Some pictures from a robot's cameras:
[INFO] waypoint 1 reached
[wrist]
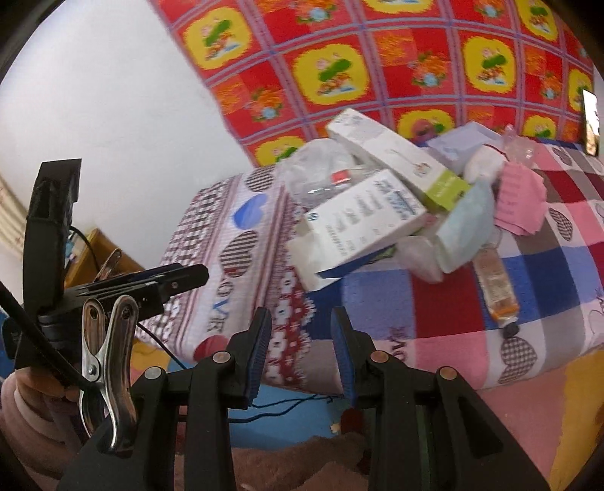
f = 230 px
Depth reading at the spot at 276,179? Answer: roughly 0.425 m
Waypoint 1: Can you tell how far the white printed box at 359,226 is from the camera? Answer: roughly 0.235 m
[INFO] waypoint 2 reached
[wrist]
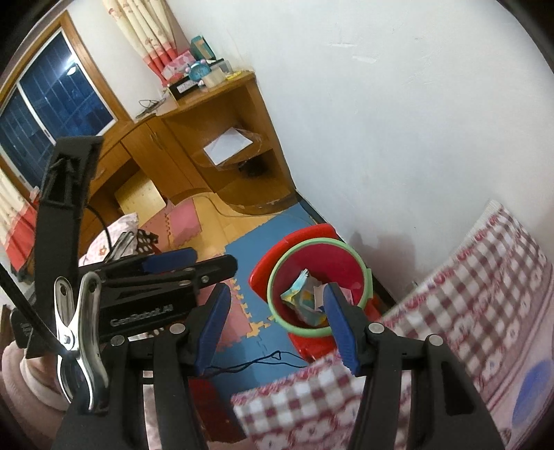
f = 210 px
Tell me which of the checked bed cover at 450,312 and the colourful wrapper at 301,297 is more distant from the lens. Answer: the colourful wrapper
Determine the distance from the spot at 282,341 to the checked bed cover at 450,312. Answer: roughly 0.849 m
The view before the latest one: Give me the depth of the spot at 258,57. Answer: roughly 0.270 m
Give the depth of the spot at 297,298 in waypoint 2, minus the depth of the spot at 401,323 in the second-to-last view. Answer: 0.342 m
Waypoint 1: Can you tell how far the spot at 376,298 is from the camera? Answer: roughly 0.229 m
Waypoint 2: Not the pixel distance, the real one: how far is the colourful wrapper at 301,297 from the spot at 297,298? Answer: roughly 0.013 m
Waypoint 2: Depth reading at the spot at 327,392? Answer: roughly 0.135 m
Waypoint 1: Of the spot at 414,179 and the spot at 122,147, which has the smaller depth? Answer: the spot at 414,179
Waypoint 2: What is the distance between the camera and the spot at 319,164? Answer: roughly 0.686 m
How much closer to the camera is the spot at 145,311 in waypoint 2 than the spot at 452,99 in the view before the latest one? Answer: 0.181 m
